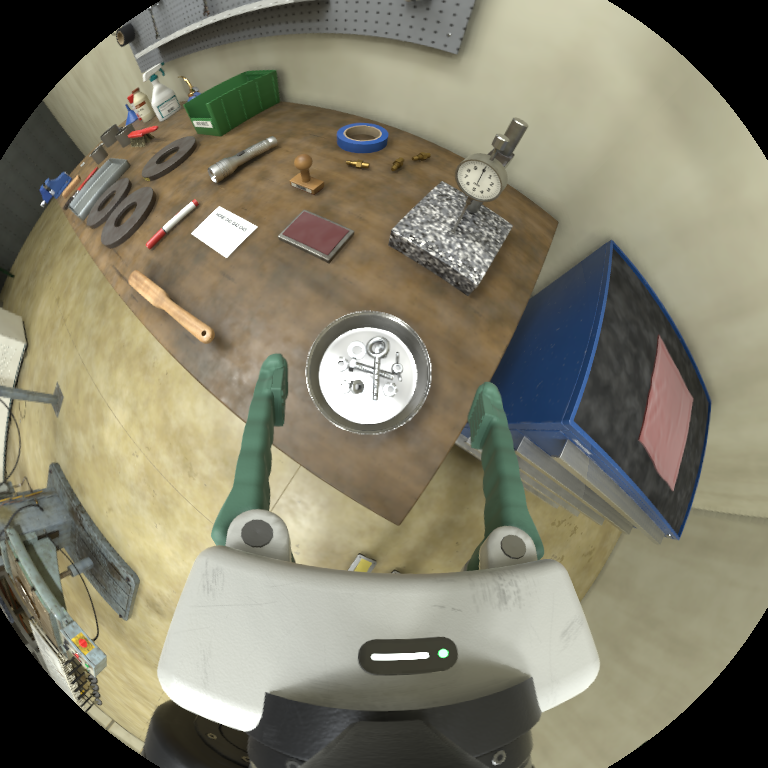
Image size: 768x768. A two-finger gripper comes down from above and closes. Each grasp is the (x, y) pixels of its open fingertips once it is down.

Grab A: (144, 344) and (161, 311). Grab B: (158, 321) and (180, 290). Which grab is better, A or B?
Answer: B

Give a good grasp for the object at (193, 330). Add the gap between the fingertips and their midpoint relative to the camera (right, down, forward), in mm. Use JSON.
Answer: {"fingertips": [[163, 319], [179, 294]], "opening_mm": 48, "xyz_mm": [-346, -125, 327]}

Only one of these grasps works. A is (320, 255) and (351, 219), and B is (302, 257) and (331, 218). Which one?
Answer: B

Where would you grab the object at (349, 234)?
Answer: [[298, 255], [332, 218]]

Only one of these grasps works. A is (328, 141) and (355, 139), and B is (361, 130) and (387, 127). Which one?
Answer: A

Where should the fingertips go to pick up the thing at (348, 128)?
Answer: [[367, 138], [395, 136]]

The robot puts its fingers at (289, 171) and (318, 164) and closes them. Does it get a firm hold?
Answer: Yes

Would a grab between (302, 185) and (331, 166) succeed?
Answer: No

